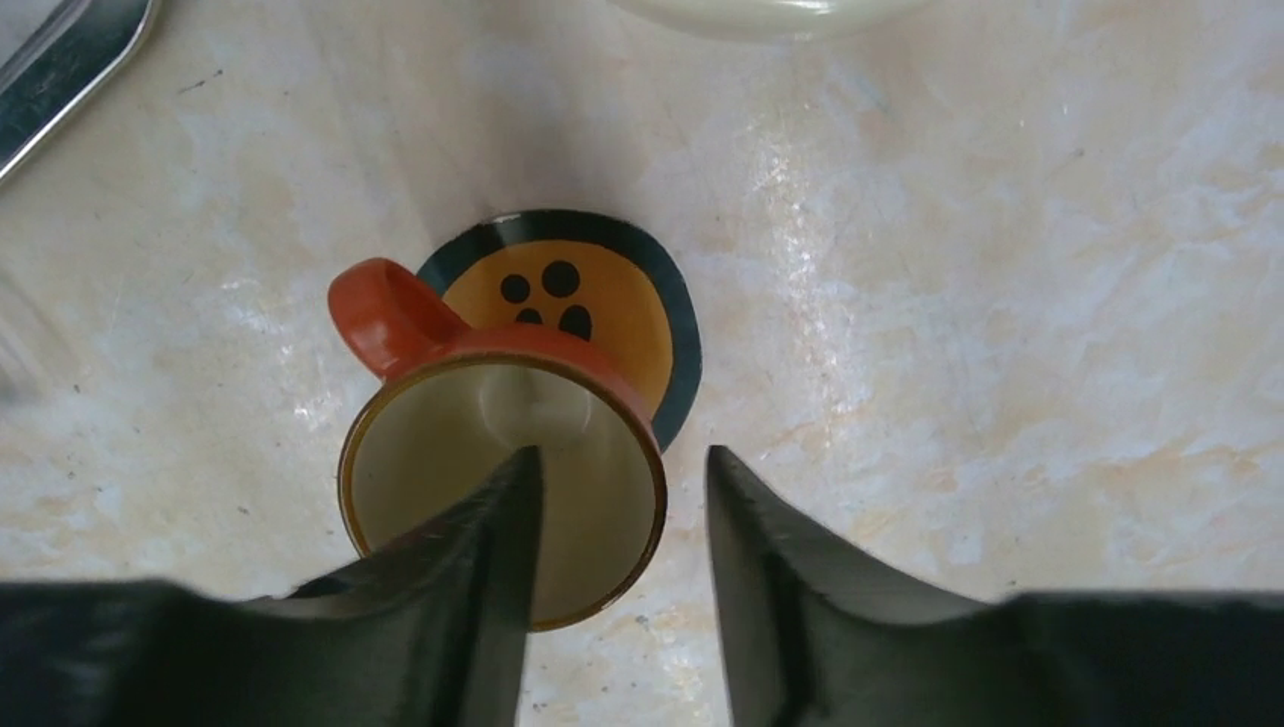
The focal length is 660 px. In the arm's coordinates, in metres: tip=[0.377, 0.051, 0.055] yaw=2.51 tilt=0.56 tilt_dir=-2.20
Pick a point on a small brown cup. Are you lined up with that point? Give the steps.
Small brown cup: at (598, 492)
Spot straight below the gripper: (625, 458)
Error right in the picture ≈ -0.007 m
Error up in the picture ≈ -0.010 m
Picture right, in the arm's axes = (cos(yaw), sin(yaw)) = (cos(2.51), sin(2.51)) = (-0.807, 0.590)
Picture up, in the arm's axes = (-sin(yaw), cos(yaw)) = (-0.590, -0.807)
Move = error right · picture right + error up · picture up = -0.007 · (-0.807, 0.590) + (-0.010) · (-0.590, -0.807) = (0.012, 0.004) m
Target = tip + move = (0.377, 0.051) + (0.012, 0.004) = (0.389, 0.055) m
Distance to move = √(0.012² + 0.004²) = 0.013 m
Lined up (within 0.02 m)? 0.013 < 0.02, so yes
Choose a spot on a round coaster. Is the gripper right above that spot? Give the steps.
Round coaster: at (666, 324)
Spot straight below the gripper: (625, 458)
Error right in the picture ≈ 0.011 m
Error up in the picture ≈ 0.023 m
Picture right, in the arm's axes = (cos(yaw), sin(yaw)) = (cos(2.51), sin(2.51)) = (-0.807, 0.590)
Picture up, in the arm's axes = (-sin(yaw), cos(yaw)) = (-0.590, -0.807)
Move = error right · picture right + error up · picture up = 0.011 · (-0.807, 0.590) + 0.023 · (-0.590, -0.807) = (-0.022, -0.012) m
Target = tip + move = (0.377, 0.051) + (-0.022, -0.012) = (0.355, 0.039) m
Distance to move = √((-0.022)² + (-0.012)²) = 0.025 m
Lined up (within 0.02 m)? 0.025 ≥ 0.02, so no
